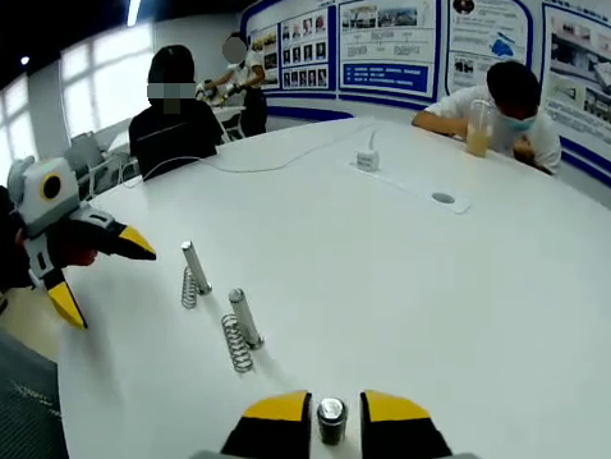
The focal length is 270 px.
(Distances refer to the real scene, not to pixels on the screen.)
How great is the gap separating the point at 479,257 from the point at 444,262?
0.06 m

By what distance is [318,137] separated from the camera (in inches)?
31.49

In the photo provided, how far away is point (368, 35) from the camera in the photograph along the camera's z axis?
2.10 m

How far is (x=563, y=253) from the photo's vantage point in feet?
0.88

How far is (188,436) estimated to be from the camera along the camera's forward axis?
0.13 meters

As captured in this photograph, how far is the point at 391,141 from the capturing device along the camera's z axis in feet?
2.48

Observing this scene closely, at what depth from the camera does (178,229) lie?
0.38m

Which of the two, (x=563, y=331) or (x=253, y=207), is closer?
(x=563, y=331)

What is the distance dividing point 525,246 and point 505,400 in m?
0.25

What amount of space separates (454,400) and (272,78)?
4360 millimetres

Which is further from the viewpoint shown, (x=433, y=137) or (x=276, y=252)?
(x=433, y=137)

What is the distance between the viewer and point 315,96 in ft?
10.29

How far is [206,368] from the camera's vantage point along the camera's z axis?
18.5 cm

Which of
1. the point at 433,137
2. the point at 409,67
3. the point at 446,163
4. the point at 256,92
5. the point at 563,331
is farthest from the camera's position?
the point at 256,92

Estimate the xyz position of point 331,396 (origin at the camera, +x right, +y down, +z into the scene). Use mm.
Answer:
(16, 115, 160)

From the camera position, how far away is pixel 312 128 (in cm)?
94.6

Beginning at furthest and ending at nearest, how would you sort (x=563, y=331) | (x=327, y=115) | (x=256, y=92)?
(x=327, y=115), (x=256, y=92), (x=563, y=331)

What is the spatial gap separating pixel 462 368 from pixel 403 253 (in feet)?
0.50

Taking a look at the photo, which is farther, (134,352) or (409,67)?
(409,67)

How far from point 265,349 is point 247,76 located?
2.62 meters

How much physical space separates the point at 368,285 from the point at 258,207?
22.5 cm

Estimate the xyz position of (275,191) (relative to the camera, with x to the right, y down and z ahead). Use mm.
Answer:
(-52, -66, 459)

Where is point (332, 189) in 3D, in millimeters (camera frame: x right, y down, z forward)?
(45, -67, 448)
